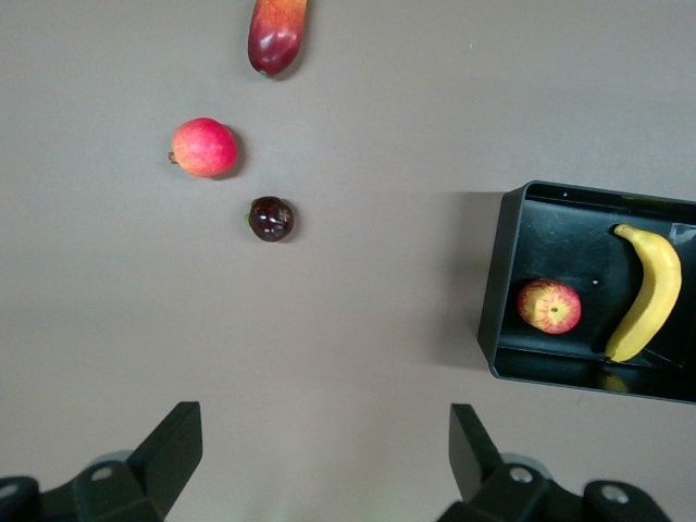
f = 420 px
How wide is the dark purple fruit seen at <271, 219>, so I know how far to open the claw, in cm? 5.9 cm
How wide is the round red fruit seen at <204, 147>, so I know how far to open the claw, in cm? 8.0 cm
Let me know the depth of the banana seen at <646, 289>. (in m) 0.567 m
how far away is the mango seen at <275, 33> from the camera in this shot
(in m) 0.511 m
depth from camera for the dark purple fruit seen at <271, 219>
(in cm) 54.7 cm
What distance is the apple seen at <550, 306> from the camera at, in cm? 53.7 cm
